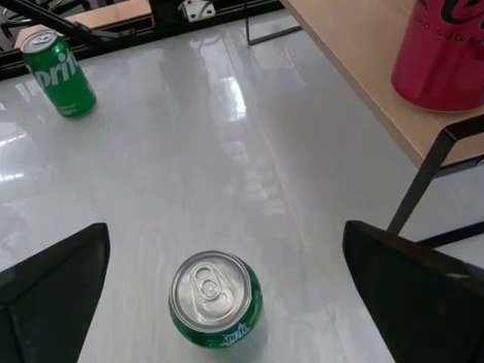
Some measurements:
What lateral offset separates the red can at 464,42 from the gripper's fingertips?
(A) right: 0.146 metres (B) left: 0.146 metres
A
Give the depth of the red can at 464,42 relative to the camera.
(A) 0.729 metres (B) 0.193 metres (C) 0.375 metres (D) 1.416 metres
B
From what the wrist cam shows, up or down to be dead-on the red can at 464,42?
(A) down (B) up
B
